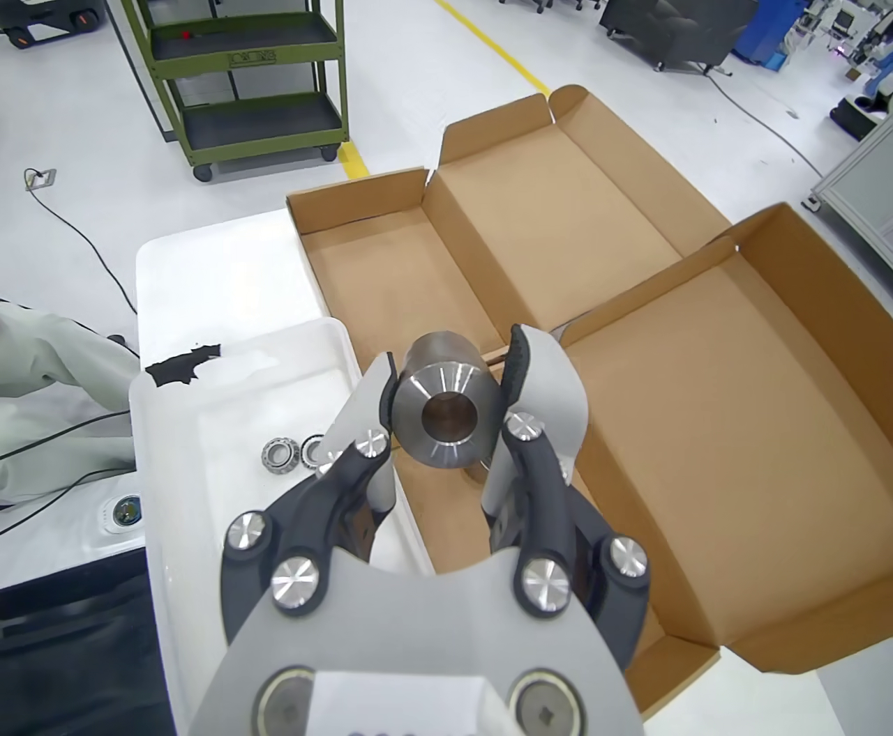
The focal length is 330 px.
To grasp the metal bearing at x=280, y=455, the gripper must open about 1.5 inches.
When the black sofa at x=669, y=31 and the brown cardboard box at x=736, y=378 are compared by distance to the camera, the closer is the brown cardboard box.
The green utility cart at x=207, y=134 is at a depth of 49.7 inches.
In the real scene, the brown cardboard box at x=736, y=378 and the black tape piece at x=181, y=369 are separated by 20.0 inches, point to point.
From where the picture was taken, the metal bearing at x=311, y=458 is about 13.8 inches away.
